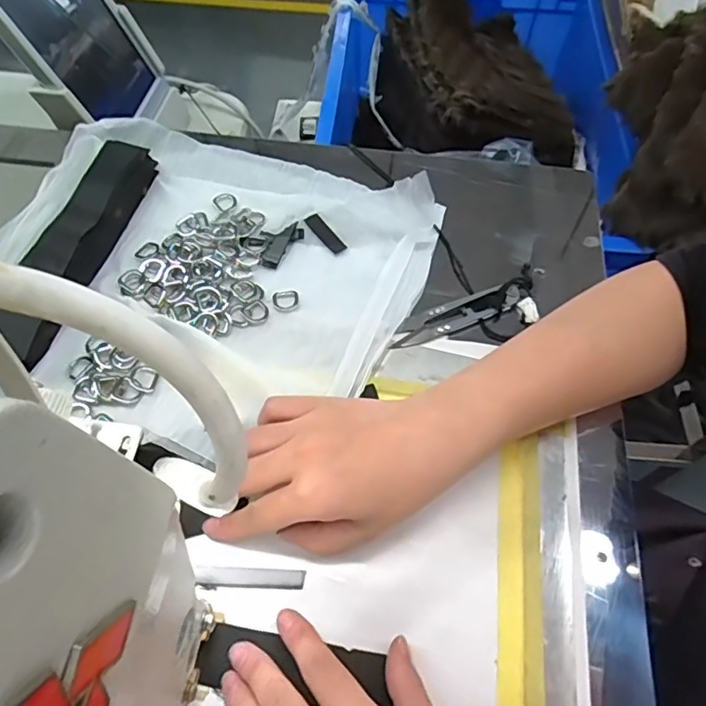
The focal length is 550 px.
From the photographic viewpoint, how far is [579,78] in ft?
2.537

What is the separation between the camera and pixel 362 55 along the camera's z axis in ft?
2.672

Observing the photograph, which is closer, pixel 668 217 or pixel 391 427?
pixel 391 427

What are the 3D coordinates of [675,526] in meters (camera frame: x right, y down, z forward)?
(0.274, 0.147, 0.465)

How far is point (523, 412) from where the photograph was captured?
0.298 meters

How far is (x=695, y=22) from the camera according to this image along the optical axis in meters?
0.501

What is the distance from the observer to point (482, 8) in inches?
31.97

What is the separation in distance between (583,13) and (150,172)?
70.5 centimetres

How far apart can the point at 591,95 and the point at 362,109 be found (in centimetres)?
32.1

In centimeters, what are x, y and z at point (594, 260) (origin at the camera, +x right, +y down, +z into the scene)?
(19.1, -7.3, 43.4)

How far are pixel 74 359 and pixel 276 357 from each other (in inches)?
5.42

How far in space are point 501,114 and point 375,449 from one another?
1.838 ft

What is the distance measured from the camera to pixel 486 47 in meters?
0.776

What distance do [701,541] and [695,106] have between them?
37.5cm

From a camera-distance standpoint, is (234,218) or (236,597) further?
(234,218)

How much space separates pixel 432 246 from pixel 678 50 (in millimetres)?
307

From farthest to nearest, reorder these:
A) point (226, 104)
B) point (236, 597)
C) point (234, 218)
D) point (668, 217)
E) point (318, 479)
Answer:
point (226, 104), point (668, 217), point (234, 218), point (236, 597), point (318, 479)

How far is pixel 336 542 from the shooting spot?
0.977 ft

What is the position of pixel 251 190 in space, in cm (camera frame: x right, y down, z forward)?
(-8.4, -13.5, 45.5)

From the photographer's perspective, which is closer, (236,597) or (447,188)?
(236,597)

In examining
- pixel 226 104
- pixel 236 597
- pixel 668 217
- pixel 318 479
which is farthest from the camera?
pixel 226 104

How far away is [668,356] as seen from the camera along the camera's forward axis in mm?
329

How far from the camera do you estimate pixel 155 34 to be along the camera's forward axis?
7.488 ft
